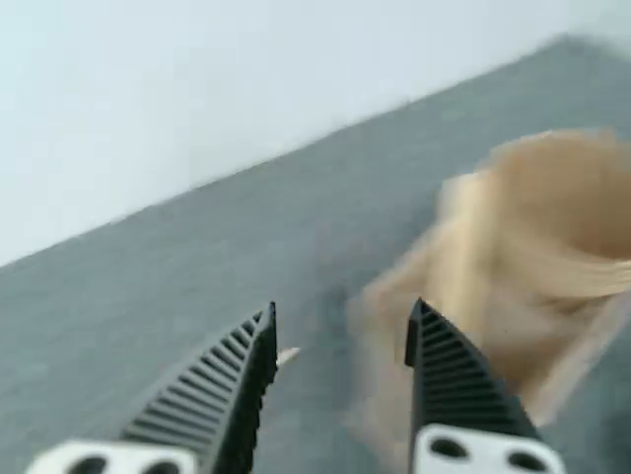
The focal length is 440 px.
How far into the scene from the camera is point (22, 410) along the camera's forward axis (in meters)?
0.314

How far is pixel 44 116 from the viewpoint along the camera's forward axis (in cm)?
34.2

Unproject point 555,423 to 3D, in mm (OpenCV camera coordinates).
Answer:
(158, 121, 293)

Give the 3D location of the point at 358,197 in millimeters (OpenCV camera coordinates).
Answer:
(43, -39, 433)

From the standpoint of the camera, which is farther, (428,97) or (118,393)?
(428,97)

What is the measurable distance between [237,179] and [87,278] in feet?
0.544

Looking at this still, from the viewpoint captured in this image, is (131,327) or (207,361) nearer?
(207,361)

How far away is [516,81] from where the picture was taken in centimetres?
55.0

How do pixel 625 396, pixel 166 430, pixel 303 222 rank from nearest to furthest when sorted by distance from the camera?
pixel 166 430
pixel 625 396
pixel 303 222

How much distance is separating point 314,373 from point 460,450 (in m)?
0.258

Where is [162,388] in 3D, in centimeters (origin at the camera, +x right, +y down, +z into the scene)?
(-3.1, 3.0, 9.0)

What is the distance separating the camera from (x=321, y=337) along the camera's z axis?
1.116ft

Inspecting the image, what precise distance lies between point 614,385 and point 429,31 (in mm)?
371

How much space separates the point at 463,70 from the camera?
0.542m

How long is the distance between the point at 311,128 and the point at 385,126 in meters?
0.086

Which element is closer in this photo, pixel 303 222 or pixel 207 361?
pixel 207 361

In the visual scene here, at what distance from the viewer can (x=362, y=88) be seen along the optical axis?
1.571 feet

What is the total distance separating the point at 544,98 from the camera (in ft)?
1.729

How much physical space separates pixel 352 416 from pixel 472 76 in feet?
1.464

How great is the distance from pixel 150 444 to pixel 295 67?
0.396 metres

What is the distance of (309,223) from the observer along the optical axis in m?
0.414

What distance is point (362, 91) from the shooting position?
0.481 meters

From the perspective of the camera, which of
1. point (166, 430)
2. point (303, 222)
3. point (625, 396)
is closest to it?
point (166, 430)
